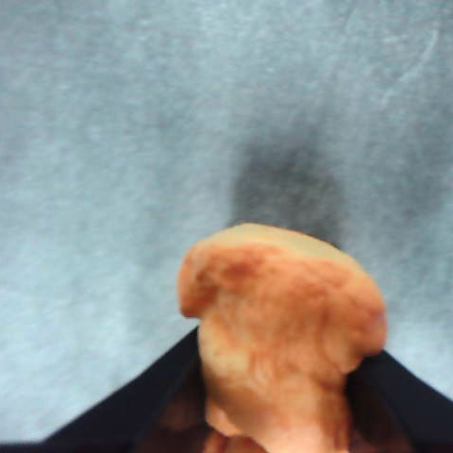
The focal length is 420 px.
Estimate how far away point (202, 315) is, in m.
0.092
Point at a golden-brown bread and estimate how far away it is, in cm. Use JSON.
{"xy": [280, 321], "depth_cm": 8.5}
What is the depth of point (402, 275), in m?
0.125
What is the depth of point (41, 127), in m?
0.129
